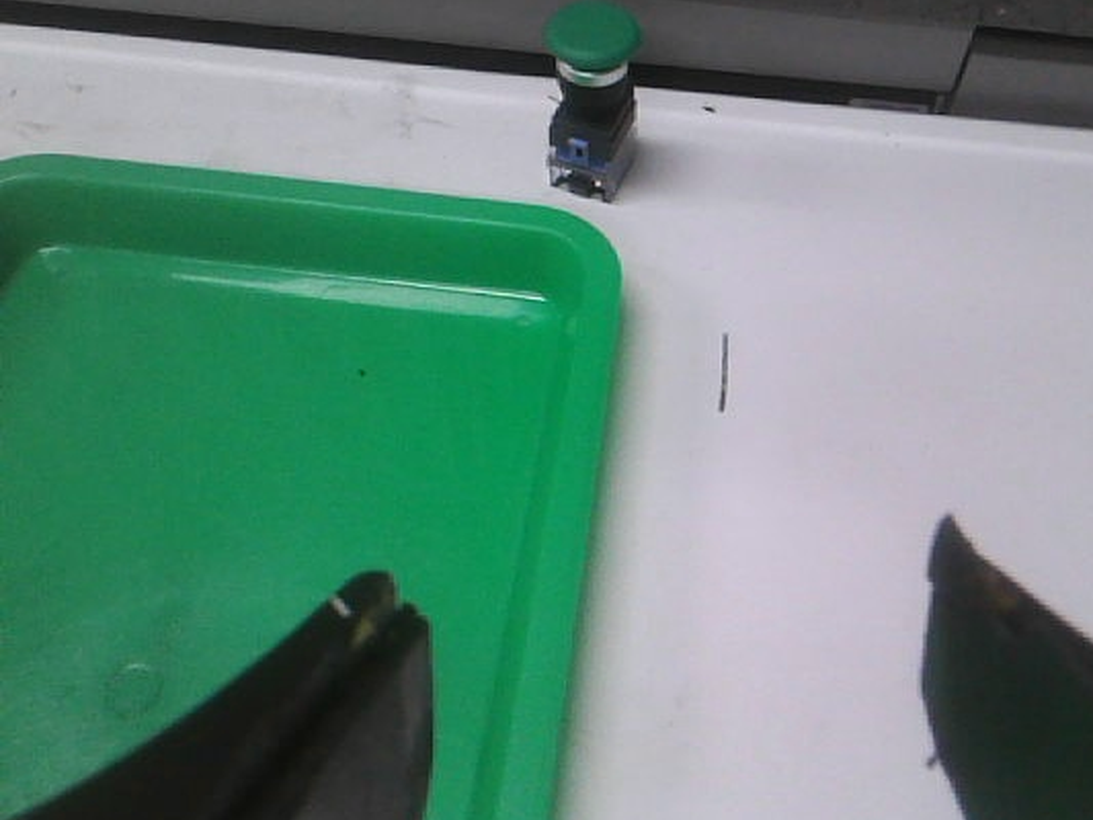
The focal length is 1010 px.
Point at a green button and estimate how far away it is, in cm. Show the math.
Pixel: (595, 35)
Edges: (546, 35), (640, 35)
Size in the image = 640 - 546 = 94 px
Physical size ≈ 3.7 cm
Depth = focal length × physical size / size in the image = 1010 × 3.7 / 94 = 39.8 cm
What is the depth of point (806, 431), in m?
0.38
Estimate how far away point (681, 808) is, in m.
0.30
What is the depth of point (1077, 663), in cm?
8.6
